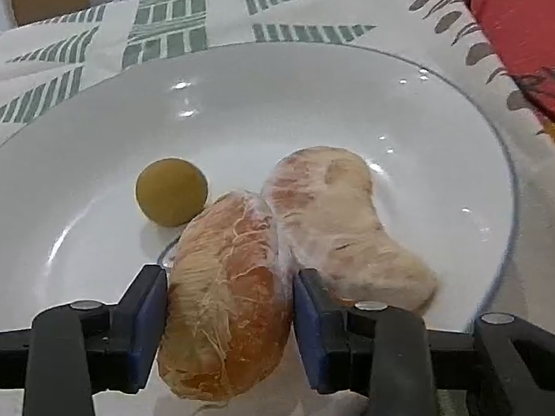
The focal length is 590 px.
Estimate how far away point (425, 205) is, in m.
0.197
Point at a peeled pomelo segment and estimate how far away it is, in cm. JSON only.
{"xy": [226, 297], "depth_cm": 12.8}
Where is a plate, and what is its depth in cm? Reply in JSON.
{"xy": [422, 107], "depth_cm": 22.1}
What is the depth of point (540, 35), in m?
0.327
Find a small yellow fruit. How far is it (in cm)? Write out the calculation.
Location: (169, 191)
Edge pixels: (146, 217), (196, 167)
Apparent size = sqrt((196 - 146)^2 + (217 - 167)^2) = 71 px
True size: about 2.9 cm
Depth = focal length * true size / apparent size = 590 * 2.9 / 71 = 24.1 cm
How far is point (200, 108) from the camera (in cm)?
27.4
